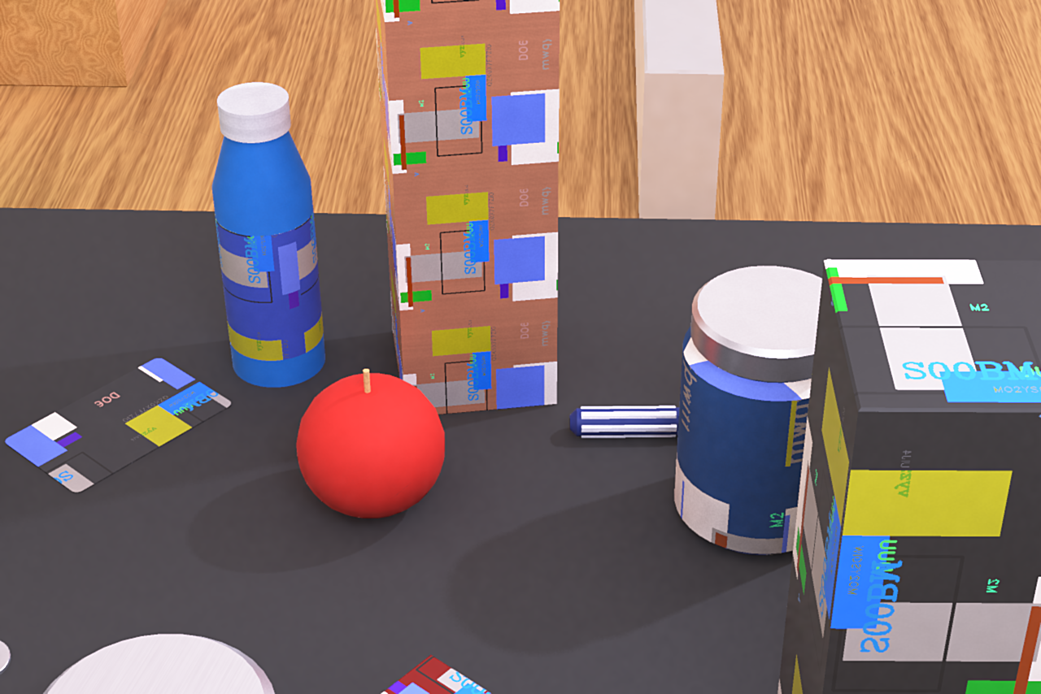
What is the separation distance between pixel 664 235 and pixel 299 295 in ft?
0.71

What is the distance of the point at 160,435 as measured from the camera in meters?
0.80

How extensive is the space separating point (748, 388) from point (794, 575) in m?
0.09

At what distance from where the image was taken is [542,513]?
76.0 cm

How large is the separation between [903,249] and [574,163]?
1.84 meters

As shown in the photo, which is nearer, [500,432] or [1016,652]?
[1016,652]

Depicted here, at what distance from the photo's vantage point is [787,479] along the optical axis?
709mm

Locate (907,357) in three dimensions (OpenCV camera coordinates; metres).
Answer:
(0.110, 0.003, 0.519)

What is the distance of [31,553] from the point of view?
2.434 ft

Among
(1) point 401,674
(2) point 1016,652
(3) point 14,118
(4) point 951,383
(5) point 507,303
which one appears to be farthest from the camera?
(3) point 14,118

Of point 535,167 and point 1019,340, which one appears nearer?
point 1019,340

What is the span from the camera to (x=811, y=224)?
94.7 centimetres

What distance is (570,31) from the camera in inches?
122.79

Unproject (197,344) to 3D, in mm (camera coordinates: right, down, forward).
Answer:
(-152, -1, 861)

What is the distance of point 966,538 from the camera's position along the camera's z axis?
525 mm

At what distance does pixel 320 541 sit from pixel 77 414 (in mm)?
144

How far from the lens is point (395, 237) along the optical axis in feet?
2.50
